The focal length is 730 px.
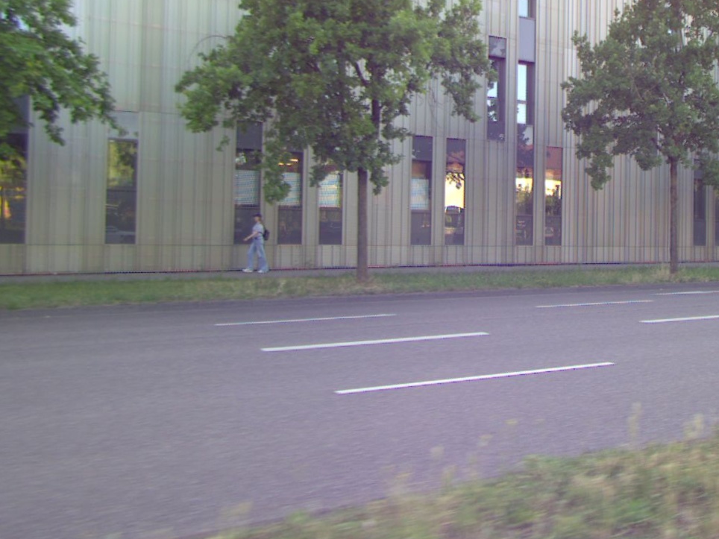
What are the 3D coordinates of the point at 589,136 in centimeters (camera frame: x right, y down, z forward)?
(666, -372, 2044)

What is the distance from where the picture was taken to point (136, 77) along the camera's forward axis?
73.4ft

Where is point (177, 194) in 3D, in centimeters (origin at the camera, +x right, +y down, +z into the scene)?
(-520, -214, 2299)

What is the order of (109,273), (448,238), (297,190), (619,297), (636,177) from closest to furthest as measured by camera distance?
(619,297)
(109,273)
(297,190)
(448,238)
(636,177)

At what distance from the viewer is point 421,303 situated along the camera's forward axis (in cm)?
1388

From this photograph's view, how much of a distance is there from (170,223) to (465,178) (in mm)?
9798

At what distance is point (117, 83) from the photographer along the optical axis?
2224cm

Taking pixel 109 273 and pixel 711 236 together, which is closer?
pixel 109 273

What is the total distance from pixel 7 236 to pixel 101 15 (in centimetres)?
634

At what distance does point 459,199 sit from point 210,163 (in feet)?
27.6

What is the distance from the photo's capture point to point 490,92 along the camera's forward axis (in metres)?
26.6

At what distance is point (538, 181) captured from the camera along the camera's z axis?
27040mm

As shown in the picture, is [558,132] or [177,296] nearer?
[177,296]

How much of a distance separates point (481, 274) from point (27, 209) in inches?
487

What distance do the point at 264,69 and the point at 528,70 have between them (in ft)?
47.0

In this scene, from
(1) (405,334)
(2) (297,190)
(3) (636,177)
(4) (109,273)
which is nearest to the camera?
(1) (405,334)

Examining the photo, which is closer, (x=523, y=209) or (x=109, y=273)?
(x=109, y=273)

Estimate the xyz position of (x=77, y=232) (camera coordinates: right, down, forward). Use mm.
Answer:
(-7593, -1055, 22226)

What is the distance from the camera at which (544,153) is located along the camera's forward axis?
27.1 m

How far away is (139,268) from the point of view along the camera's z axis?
1935 cm

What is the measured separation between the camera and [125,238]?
2263 centimetres

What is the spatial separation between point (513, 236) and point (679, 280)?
27.6 ft

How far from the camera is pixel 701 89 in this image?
822 inches
